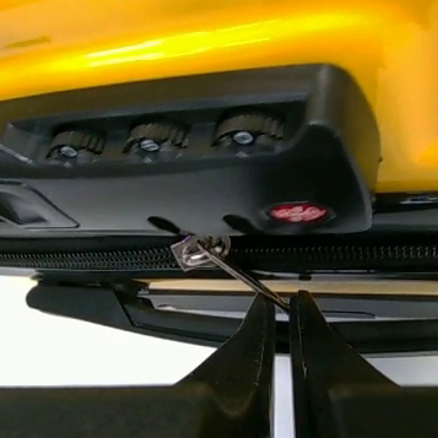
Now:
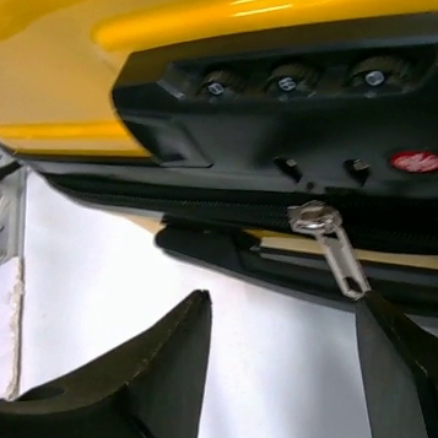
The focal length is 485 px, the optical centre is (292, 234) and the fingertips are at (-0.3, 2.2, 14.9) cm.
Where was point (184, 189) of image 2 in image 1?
[50, 241]
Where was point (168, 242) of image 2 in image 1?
[42, 301]
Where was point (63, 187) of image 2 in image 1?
out of view
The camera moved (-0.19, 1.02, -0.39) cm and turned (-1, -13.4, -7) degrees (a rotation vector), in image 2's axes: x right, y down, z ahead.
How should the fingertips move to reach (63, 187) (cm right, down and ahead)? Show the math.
In image 1: out of view, so can't triangulate
Estimated depth ≈ 20.3 cm
Right of the camera = (x − centre x) × depth / focal length = (63 − 292) × 20.3 / 485 = -9.6 cm
Down from the camera = (y − centre y) × depth / focal length = (187 − 234) × 20.3 / 485 = -2.0 cm
Offset = (right, down, depth) − fingertips = (-9.6, -2.0, 20.3) − (-0.3, 2.2, 14.9) = (-9.3, -4.2, 5.4) cm
Between the fingers? no
